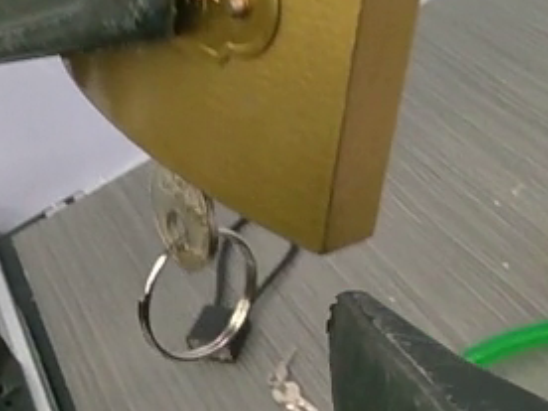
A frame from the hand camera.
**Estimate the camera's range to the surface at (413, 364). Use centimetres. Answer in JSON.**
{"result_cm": 10.7}

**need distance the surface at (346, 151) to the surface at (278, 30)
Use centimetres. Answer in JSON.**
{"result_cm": 1.4}

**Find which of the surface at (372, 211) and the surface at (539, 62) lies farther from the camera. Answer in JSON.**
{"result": "surface at (539, 62)"}

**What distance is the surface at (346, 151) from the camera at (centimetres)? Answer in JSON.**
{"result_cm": 9.1}

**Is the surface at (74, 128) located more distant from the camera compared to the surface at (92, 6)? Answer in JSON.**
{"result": true}

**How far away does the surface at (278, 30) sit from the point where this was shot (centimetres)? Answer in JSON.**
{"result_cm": 9.0}

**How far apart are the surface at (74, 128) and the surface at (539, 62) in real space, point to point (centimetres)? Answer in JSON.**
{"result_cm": 40.3}

